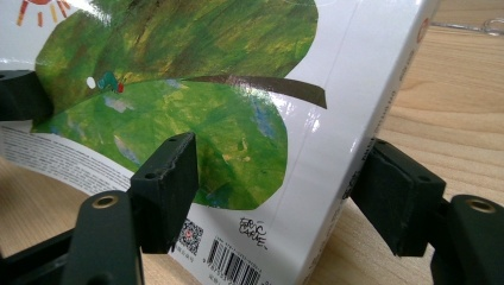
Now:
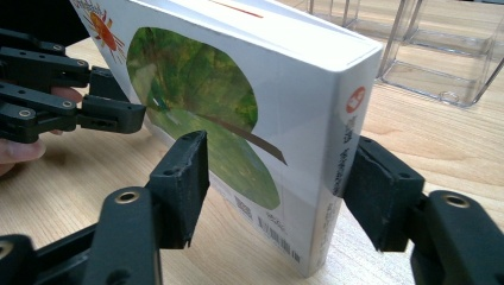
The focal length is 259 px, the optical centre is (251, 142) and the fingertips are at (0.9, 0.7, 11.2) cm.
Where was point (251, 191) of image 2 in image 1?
[228, 187]
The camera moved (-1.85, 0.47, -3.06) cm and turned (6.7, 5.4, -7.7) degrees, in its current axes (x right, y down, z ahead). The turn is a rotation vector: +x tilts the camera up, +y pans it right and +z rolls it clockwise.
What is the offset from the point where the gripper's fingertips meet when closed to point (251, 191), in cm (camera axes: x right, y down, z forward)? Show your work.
Same point in image 1: (228, 187)
Lens distortion: small
Corrected for the turn = (228, 187) rotated by (-6.7, -5.4, 7.7) degrees = (194, 214)
Disparity in x = 194 - 251 = -57 px
Pixels from centre = 194 - 251 = -57 px
Depth = (focal length * move right - pixels from centre * move ahead) / disparity = (259 * (-1.85) - (-57) * (-3.06)) / (-57) = (-479.15 - 174.42) / (-57) = -653.57 / (-57) = 11.5 cm
Right of the camera = (x - centre x) * depth / focal length = (251 - 251) * 11.5 / 259 = 0.0 cm
Down from the camera = (y - centre y) * depth / focal length = (191 - 142) * 11.5 / 259 = 2.2 cm
From the fingertips = (right, down, depth) - fingertips = (0.0, 2.2, 11.5) - (0.9, 0.7, 11.2) = (-0.9, 1.5, 0.3) cm
Would the fingertips close on that exact spot? maybe
